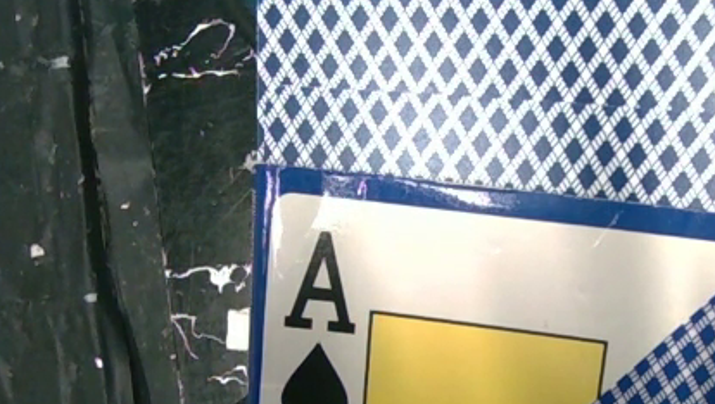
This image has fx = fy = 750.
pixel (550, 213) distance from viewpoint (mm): 91
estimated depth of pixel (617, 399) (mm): 89
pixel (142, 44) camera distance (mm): 325
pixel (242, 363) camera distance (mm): 304
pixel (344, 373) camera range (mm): 99
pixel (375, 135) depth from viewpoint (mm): 99
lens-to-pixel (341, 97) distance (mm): 101
